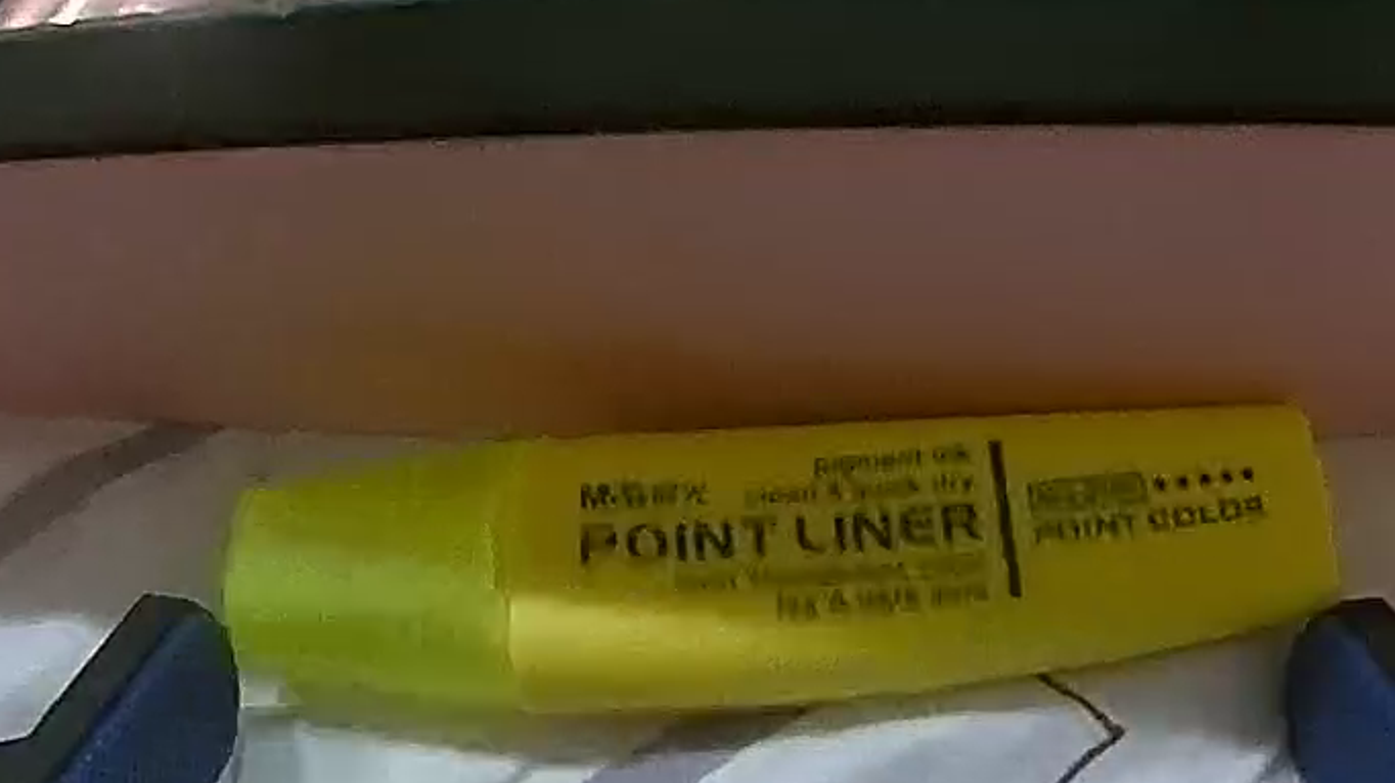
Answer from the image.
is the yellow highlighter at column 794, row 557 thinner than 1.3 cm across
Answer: No.
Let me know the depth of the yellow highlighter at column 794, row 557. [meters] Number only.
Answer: 0.102
